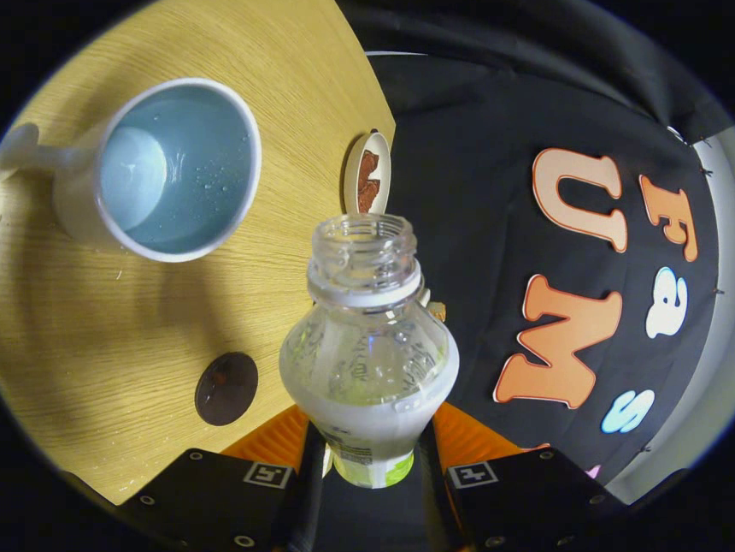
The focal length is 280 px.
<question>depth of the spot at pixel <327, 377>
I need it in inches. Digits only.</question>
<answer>3.2</answer>
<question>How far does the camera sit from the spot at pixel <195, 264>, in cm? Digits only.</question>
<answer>22.5</answer>
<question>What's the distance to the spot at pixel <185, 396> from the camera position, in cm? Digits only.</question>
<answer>21.6</answer>
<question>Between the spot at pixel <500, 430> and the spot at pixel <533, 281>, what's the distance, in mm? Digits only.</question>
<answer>455</answer>
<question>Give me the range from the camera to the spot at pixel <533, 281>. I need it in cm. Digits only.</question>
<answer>58.0</answer>
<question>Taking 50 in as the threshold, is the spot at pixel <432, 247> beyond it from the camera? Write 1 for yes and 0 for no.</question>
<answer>0</answer>
